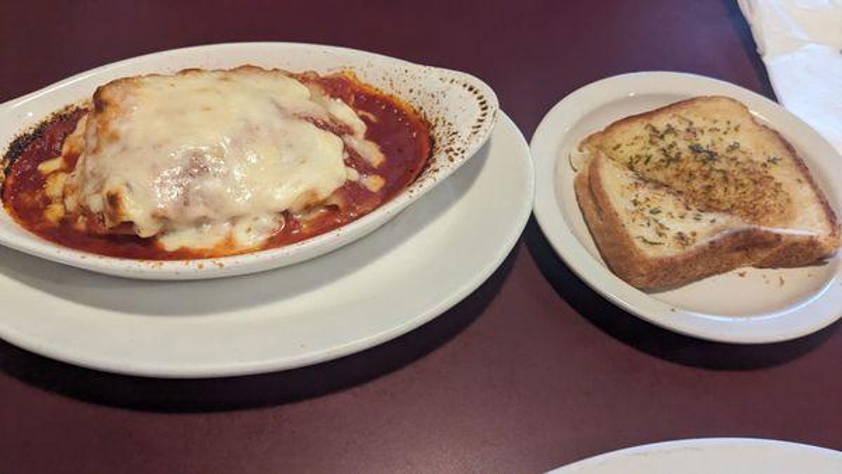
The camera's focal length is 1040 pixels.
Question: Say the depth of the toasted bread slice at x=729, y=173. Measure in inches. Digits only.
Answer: 20.2

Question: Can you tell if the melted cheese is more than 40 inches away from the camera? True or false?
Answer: false

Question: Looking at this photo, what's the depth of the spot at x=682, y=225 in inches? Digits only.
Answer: 18.9

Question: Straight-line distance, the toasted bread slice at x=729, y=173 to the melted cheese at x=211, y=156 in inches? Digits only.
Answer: 10.0

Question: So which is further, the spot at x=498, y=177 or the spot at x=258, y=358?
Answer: spot at x=498, y=177

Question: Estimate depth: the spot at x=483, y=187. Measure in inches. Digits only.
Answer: 18.4

